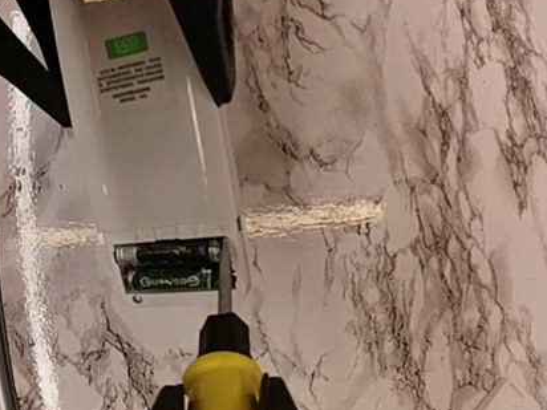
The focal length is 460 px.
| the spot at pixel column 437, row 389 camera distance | 31.8 cm |
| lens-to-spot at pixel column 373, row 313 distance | 30.4 cm |
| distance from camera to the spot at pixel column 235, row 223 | 16.2 cm |
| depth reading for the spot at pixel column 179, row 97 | 14.4 cm |
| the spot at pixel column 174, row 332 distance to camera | 27.2 cm |
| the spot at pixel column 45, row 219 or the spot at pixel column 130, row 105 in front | the spot at pixel column 130, row 105 |
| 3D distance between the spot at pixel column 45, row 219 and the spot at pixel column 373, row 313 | 22.2 cm |
